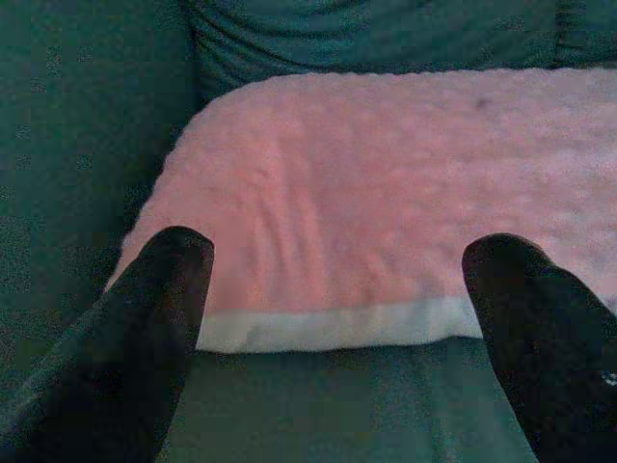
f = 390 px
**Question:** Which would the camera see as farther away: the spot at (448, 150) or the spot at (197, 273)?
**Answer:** the spot at (448, 150)

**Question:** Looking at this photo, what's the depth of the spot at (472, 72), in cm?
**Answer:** 29.3 cm

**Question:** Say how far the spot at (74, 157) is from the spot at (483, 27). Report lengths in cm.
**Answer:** 48.2 cm

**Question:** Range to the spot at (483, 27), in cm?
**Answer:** 47.9 cm

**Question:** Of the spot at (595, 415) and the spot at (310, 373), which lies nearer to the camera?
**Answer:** the spot at (595, 415)

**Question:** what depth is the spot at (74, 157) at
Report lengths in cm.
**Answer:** 21.6 cm

